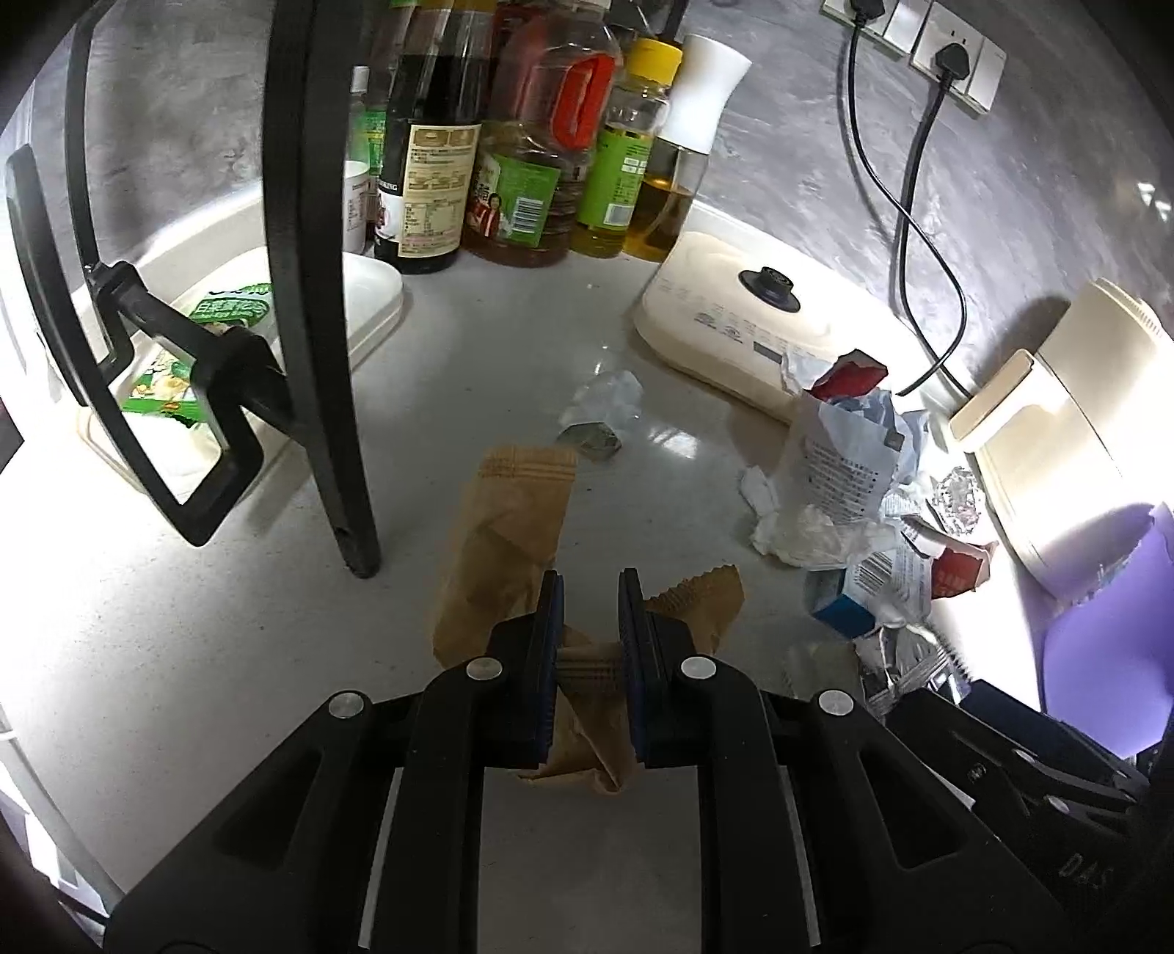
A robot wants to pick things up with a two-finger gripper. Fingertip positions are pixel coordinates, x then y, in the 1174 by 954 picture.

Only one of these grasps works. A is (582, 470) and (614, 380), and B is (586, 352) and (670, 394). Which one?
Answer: A

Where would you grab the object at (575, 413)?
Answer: [[551, 397], [650, 445]]

